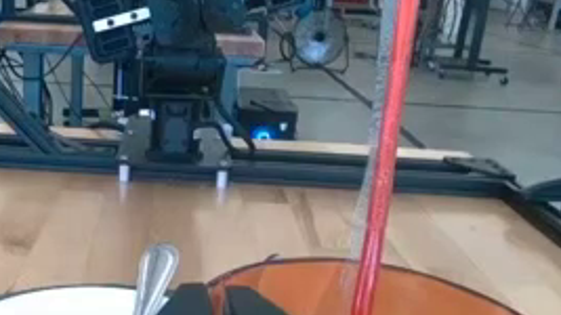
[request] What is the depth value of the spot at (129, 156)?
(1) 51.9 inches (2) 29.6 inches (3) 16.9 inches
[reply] (2)
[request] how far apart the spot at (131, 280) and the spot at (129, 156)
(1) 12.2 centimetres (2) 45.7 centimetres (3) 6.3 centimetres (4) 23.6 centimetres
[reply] (4)
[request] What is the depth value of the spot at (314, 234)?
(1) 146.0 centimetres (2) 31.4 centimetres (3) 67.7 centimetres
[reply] (3)
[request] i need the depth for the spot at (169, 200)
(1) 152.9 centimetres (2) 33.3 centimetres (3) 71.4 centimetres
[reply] (3)
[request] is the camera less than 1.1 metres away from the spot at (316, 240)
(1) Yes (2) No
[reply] (1)
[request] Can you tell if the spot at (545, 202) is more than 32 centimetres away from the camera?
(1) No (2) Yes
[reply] (2)
